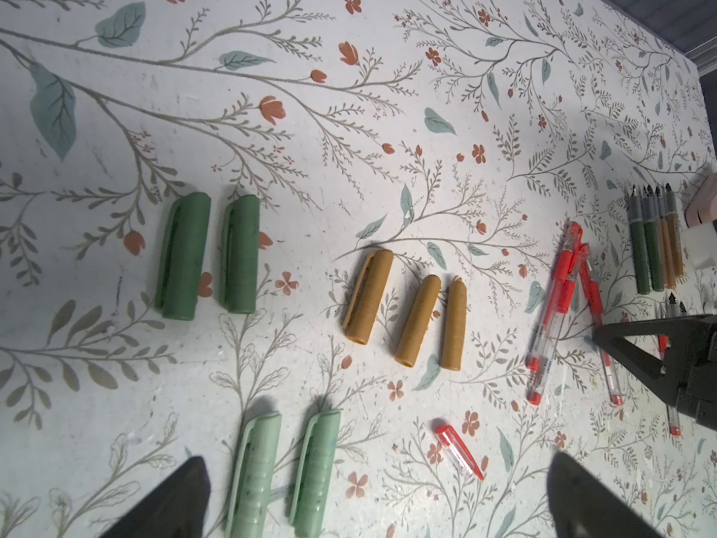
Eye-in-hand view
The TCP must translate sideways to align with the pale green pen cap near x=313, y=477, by 0.032 meters to the left.
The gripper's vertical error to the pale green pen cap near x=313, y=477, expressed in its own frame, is 0.076 meters down.
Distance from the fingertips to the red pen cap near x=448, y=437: 0.148 meters.
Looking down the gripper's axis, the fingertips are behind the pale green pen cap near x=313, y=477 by 0.050 meters.
